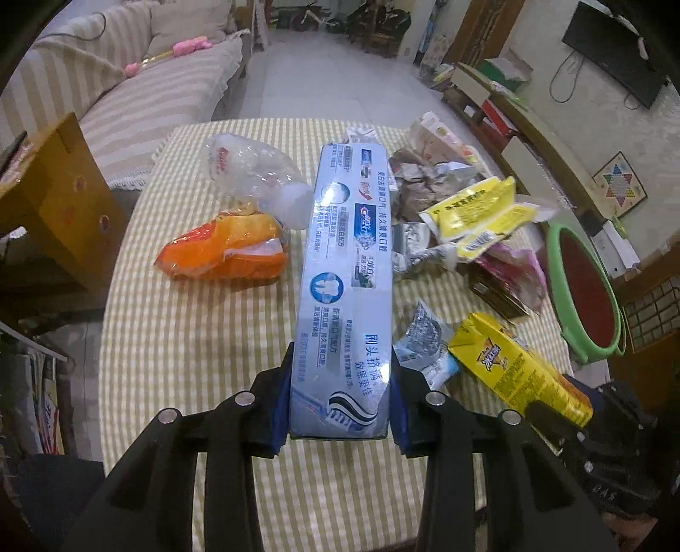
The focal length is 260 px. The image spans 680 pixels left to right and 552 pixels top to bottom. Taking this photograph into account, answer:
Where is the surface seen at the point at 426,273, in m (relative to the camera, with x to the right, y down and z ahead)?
(0.087, -0.012, 0.253)

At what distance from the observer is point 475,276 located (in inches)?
9.64

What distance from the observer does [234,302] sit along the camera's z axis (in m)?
0.204

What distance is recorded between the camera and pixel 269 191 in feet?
0.636

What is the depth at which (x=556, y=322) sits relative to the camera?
266mm

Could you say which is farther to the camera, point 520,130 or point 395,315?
point 520,130

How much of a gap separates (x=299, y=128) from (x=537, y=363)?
1.290 feet

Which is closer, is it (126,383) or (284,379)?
(284,379)

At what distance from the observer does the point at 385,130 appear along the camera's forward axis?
0.366 m

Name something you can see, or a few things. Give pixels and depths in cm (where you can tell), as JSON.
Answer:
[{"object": "pink toy", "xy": [187, 47]}, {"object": "checked tablecloth", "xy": [204, 348], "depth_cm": 18.3}]

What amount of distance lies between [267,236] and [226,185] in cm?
6.7

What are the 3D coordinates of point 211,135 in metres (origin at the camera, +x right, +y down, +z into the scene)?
(-0.187, -0.217, 0.297)

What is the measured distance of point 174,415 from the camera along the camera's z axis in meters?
0.062

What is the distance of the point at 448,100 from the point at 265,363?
218.3cm

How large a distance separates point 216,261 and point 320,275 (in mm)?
93

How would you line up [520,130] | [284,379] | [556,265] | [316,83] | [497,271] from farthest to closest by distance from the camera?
[316,83]
[520,130]
[556,265]
[497,271]
[284,379]

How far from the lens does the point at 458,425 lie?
6.3 cm

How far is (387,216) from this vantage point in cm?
11.4
